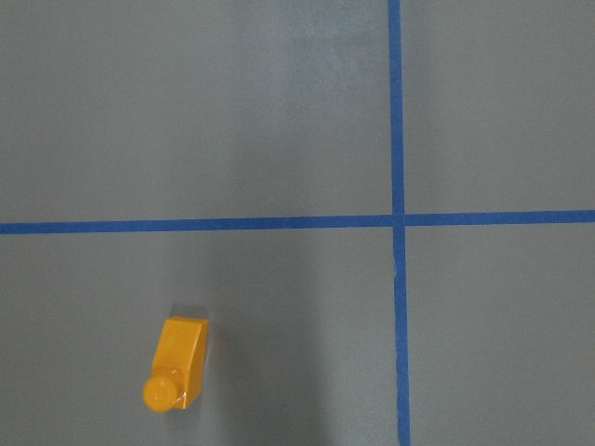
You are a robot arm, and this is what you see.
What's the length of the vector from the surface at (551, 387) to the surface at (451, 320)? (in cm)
9.4 cm.

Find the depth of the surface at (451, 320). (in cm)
35.2 cm.

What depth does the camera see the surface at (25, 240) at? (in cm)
39.0 cm.

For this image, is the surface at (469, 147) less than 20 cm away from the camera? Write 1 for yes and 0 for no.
0

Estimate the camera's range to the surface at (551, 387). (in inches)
13.5 in.

